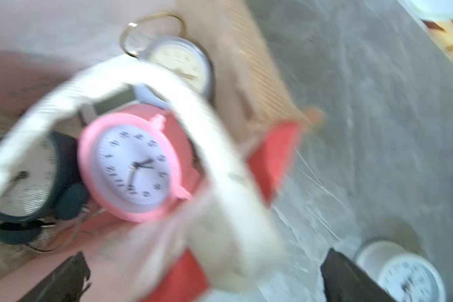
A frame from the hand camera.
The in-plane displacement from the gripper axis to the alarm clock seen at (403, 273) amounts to 25.4 centimeters right and 19.3 centimeters down.
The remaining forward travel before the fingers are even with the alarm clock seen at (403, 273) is 13.4 centimeters.
